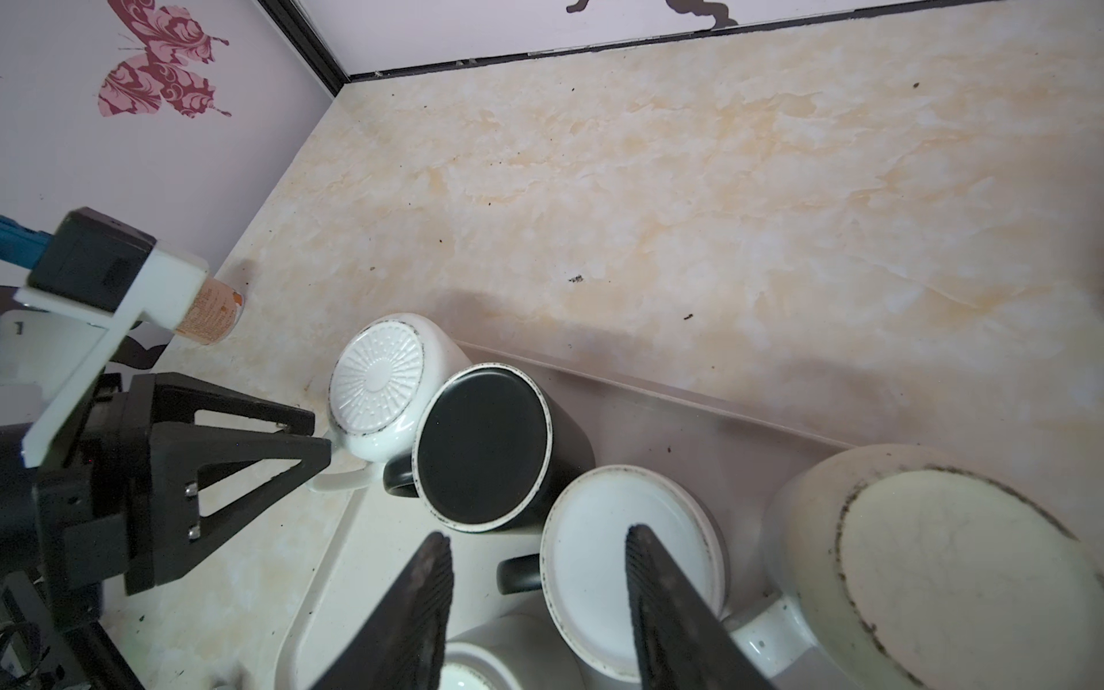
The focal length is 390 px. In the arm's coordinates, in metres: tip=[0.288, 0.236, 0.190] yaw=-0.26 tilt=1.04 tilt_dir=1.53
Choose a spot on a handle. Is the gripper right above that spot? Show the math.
Handle: pixel (772, 638)
Where the gripper would land: (596, 556)
Gap right in the image ≈ 0.061 m
Gap up in the image ≈ -0.027 m
Image right, in the arm's axes = (cos(yaw), sin(yaw)) = (cos(-0.26), sin(-0.26)) = (0.966, -0.257)
Image up, in the arm's axes = (-sin(yaw), cos(yaw)) = (0.257, 0.966)
Move = gap right × image right + gap up × image up = 0.061 × (0.966, -0.257) + (-0.027) × (0.257, 0.966) = (0.052, -0.042) m
Target = tip + move = (0.288, 0.236) + (0.052, -0.042) = (0.340, 0.194) m
Length of the move = √(0.052² + (-0.042)²) = 0.067 m
Lined up (within 0.02 m)? 0.067 ≥ 0.02, so no
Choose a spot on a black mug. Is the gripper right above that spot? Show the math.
Black mug: pixel (492, 463)
Where the gripper would land: (596, 556)
Gap right in the image ≈ -0.050 m
Gap up in the image ≈ 0.039 m
Image right, in the arm's axes = (cos(yaw), sin(yaw)) = (cos(-0.26), sin(-0.26)) = (0.966, -0.257)
Image up, in the arm's axes = (-sin(yaw), cos(yaw)) = (0.257, 0.966)
Move = gap right × image right + gap up × image up = -0.050 × (0.966, -0.257) + 0.039 × (0.257, 0.966) = (-0.038, 0.051) m
Target = tip + move = (0.288, 0.236) + (-0.038, 0.051) = (0.250, 0.287) m
Length of the move = √((-0.038)² + 0.051²) = 0.064 m
Lined up (within 0.02 m)? 0.064 ≥ 0.02, so no
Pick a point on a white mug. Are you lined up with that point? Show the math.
White mug: pixel (400, 357)
Where the gripper would land: (596, 556)
Gap right in the image ≈ -0.121 m
Gap up in the image ≈ 0.108 m
Image right, in the arm's axes = (cos(yaw), sin(yaw)) = (cos(-0.26), sin(-0.26)) = (0.966, -0.257)
Image up, in the arm's axes = (-sin(yaw), cos(yaw)) = (0.257, 0.966)
Move = gap right × image right + gap up × image up = -0.121 × (0.966, -0.257) + 0.108 × (0.257, 0.966) = (-0.089, 0.135) m
Target = tip + move = (0.288, 0.236) + (-0.089, 0.135) = (0.199, 0.371) m
Length of the move = √((-0.089)² + 0.135²) = 0.162 m
Lined up (within 0.02 m)? 0.162 ≥ 0.02, so no
